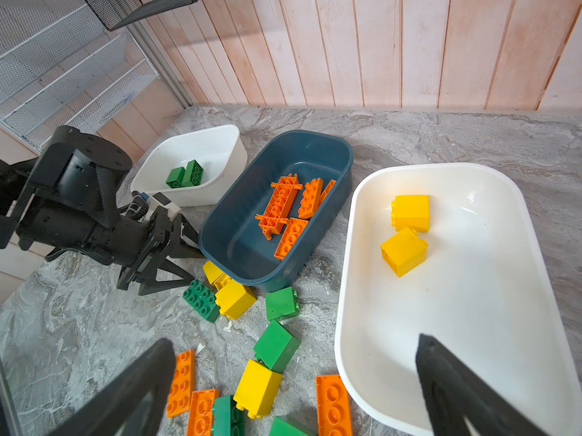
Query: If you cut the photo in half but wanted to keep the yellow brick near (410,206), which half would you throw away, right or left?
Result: Left
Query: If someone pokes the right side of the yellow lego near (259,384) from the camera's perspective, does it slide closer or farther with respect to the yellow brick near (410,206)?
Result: Farther
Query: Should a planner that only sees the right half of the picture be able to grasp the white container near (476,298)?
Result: Yes
